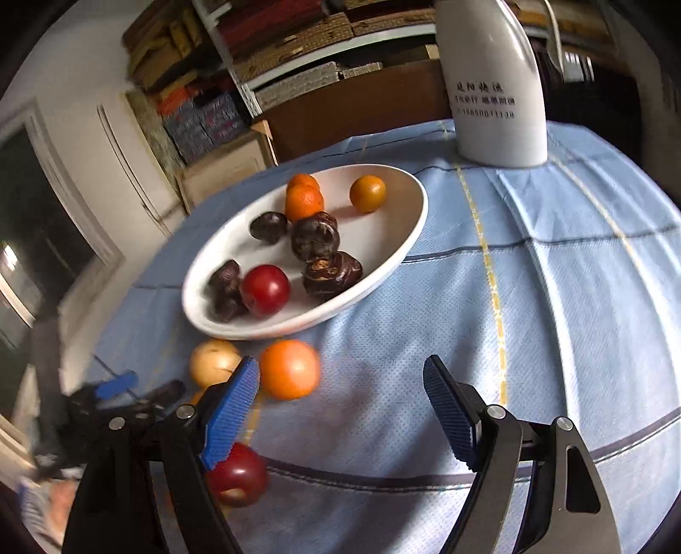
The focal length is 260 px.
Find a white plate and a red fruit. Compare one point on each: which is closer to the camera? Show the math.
White plate: pixel (381, 237), depth ≈ 22.9 cm
Red fruit: pixel (266, 287), depth ≈ 18.2 cm
Depths: 18.2 < 22.9
Answer: red fruit
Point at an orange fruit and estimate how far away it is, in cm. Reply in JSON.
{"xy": [289, 364], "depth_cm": 14.4}
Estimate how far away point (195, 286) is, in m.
0.24
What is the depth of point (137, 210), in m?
1.03
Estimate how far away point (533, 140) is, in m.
0.22
